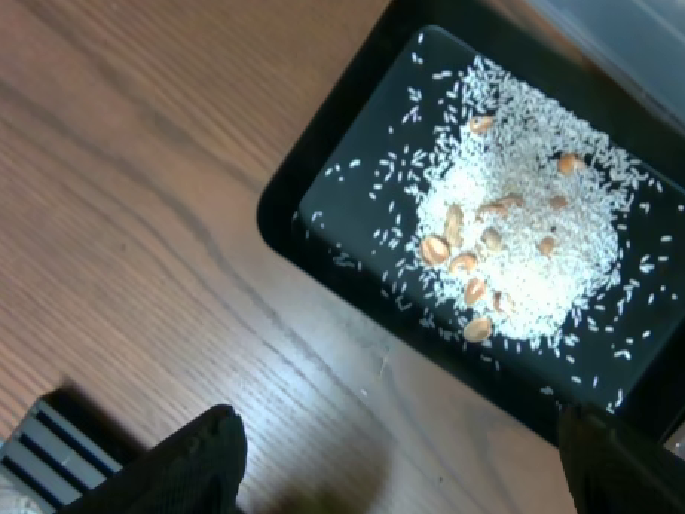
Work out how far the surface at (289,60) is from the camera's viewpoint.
331 mm
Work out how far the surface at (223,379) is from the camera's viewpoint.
344 mm
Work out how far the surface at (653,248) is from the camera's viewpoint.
287 mm
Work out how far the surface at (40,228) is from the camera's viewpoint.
365 mm
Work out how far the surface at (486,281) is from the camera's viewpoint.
305 mm
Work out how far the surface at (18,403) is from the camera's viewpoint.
372 mm
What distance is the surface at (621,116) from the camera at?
277 mm
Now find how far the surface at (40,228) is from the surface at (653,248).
418 mm
